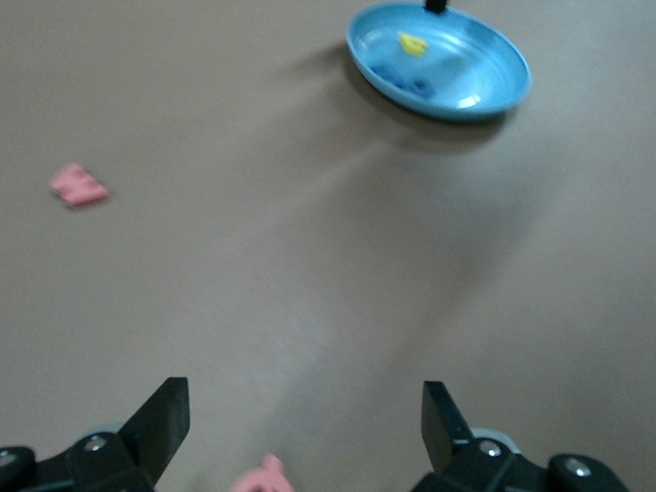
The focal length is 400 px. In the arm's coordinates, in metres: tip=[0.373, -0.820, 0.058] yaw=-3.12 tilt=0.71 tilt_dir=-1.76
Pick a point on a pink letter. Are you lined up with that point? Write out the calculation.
Pink letter: pixel (262, 478)
Where the gripper would land if lowered straight down: (293, 429)
Error right in the image ≈ -0.015 m
Error up in the image ≈ -0.024 m
Image right, in the arm's axes = (cos(yaw), sin(yaw)) = (cos(-3.12), sin(-3.12)) = (-1.000, -0.022)
Image up, in the arm's axes = (-sin(yaw), cos(yaw)) = (0.022, -1.000)
Move = error right · image right + error up · image up = -0.015 · (-1.000, -0.022) + (-0.024) · (0.022, -1.000) = (0.014, 0.024) m
Goal = tip + move = (0.373, -0.820) + (0.014, 0.024) = (0.387, -0.796) m
Length of the move = √(0.014² + 0.024²) = 0.028 m
Lined up (within 0.02 m)? 0.028 ≥ 0.02, so no
